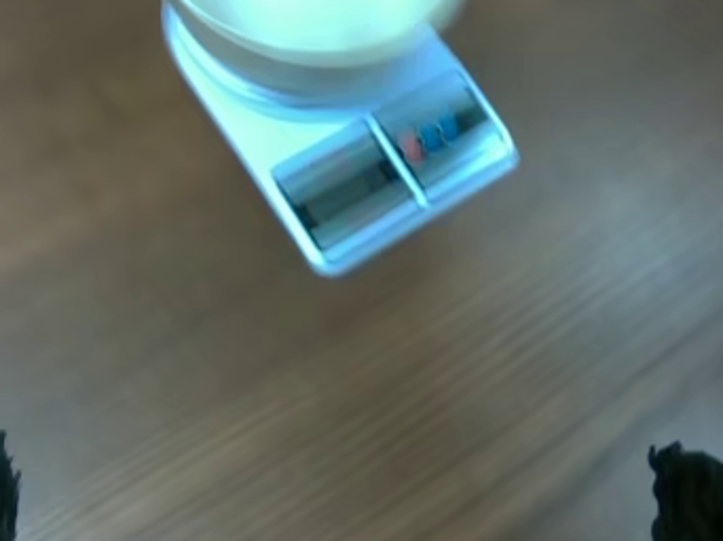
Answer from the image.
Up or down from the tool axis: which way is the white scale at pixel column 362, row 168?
Down.

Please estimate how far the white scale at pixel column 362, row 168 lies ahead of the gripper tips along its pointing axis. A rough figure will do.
304 mm.

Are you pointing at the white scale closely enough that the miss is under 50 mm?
Nope.

